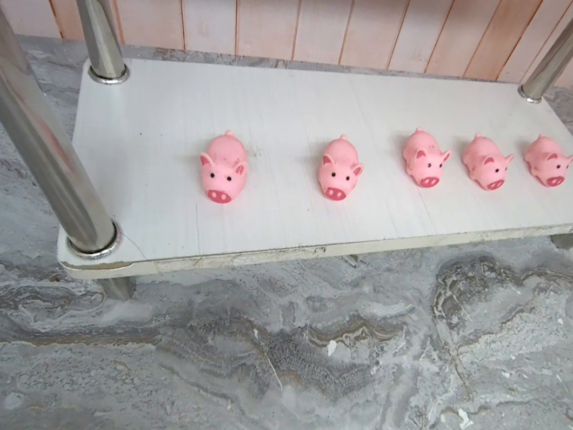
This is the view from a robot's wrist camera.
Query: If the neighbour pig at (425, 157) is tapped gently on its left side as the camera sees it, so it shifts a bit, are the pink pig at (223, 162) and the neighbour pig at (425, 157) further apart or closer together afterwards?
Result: further apart
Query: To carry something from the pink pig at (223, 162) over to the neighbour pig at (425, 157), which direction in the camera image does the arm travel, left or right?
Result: right
